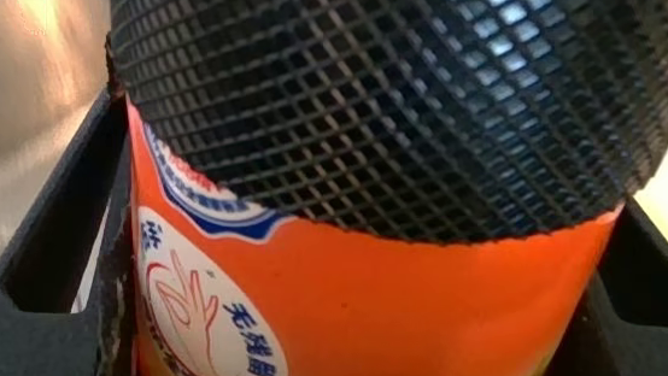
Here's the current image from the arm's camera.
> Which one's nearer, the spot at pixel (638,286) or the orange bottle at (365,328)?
the orange bottle at (365,328)
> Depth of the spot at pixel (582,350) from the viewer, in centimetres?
approximately 9.5 cm
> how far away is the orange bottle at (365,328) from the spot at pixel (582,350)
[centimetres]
approximately 3.1 cm
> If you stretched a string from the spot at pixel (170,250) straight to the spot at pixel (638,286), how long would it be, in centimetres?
approximately 6.0 cm
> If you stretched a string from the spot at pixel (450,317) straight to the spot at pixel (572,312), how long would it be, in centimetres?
approximately 2.7 cm
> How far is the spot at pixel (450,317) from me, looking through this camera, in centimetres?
approximately 7.7 cm
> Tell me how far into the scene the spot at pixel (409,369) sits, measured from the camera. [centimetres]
approximately 8.1 cm
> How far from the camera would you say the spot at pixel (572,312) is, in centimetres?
approximately 9.8 cm
